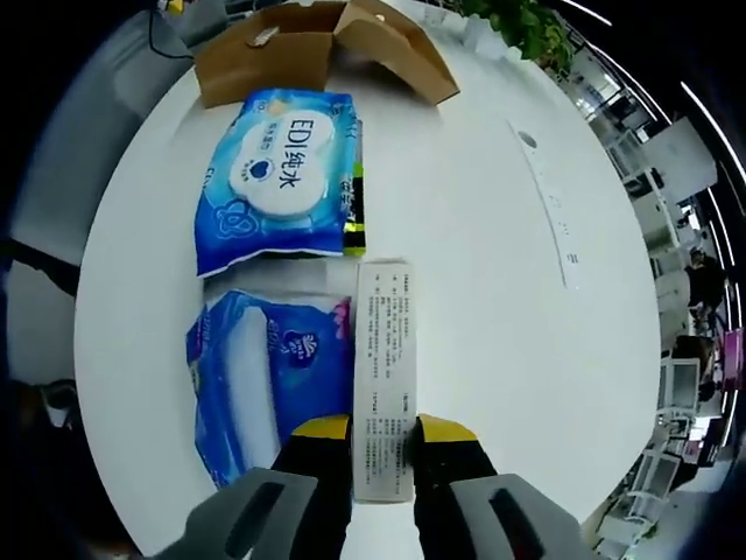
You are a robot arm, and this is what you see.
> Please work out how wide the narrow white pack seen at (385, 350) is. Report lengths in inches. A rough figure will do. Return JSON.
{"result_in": 1}
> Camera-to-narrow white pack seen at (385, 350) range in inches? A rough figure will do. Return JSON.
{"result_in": 4}
